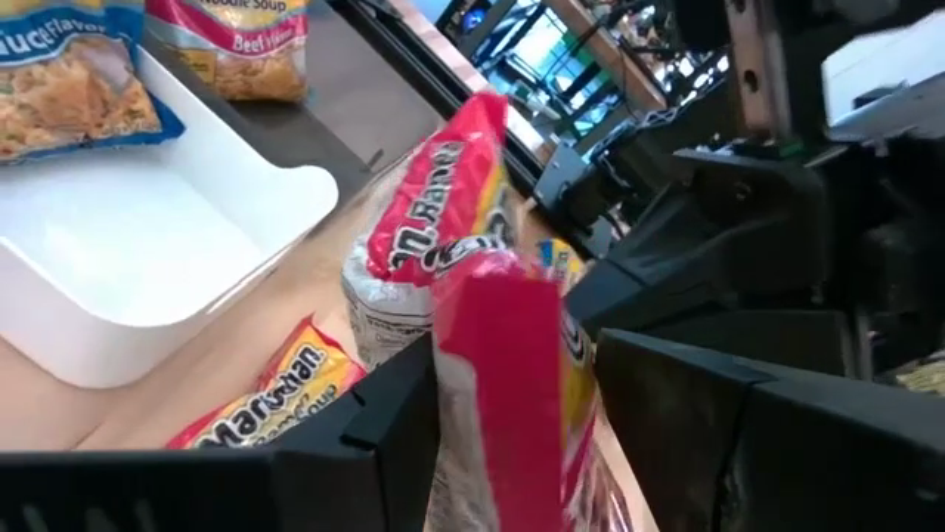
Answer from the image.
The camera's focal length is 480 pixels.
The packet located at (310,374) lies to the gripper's left.
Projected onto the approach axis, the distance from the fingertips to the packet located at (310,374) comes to 119mm.
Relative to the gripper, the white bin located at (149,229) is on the left.
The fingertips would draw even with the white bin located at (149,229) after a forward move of 158mm.
